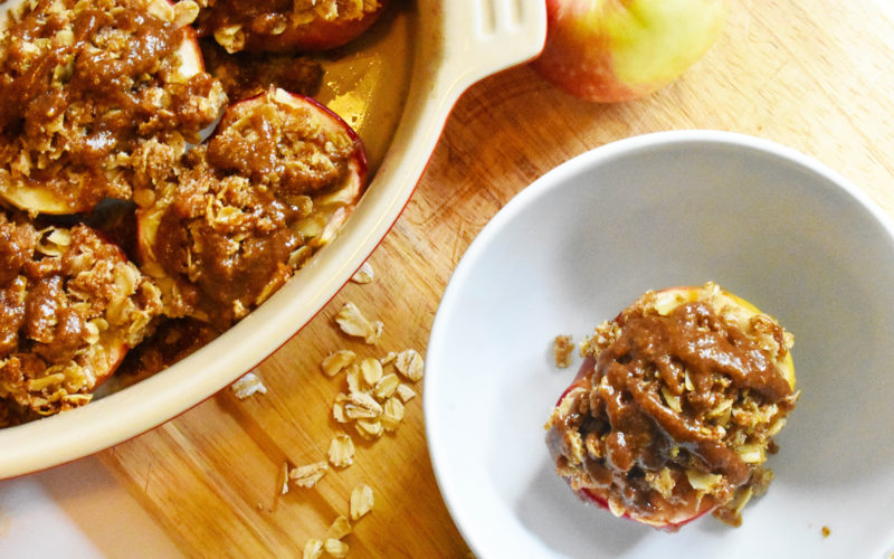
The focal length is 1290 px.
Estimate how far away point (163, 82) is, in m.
0.390
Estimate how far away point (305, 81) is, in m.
0.417
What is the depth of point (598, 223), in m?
0.416
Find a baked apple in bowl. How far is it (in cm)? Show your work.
Pixel: (676, 407)
Opposite edges: (585, 499), (768, 315)
Size in pixels = √((768 - 585)² + (499 - 315)²) = 260 px
True size ≈ 7.6 cm
Depth = focal length · true size / size in pixels = 1290 · 7.6 / 260 = 37.7 cm
